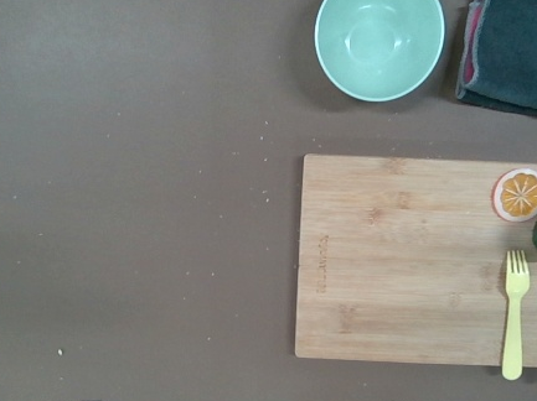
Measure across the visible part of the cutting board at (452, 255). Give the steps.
Actual size ≈ 23.6 cm
Opposite edges: (448, 363), (457, 161)
Apparent size = √((457 − 448)² + (363 − 161)²) = 202 px
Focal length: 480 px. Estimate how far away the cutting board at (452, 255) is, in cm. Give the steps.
Depth = focal length × actual size / apparent size = 480 × 23.6 / 202 = 56.1 cm
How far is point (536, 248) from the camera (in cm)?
52.4
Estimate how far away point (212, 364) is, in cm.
59.1
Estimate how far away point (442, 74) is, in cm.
50.0
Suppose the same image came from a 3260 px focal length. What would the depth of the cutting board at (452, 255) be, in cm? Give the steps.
Depth = focal length × actual size / apparent size = 3260 × 23.6 / 202 = 380.9 cm
